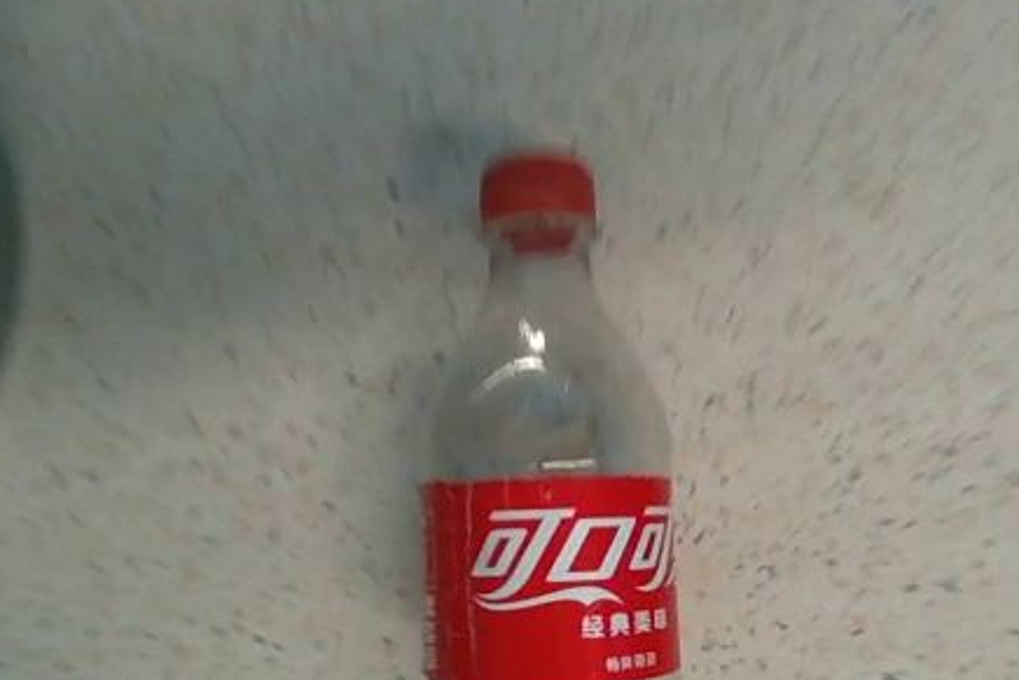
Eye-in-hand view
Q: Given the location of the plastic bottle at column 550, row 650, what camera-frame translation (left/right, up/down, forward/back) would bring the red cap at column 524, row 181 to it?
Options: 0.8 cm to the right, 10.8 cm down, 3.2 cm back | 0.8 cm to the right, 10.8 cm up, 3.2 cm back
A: 0.8 cm to the right, 10.8 cm down, 3.2 cm back
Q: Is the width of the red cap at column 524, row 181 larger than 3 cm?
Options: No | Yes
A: No
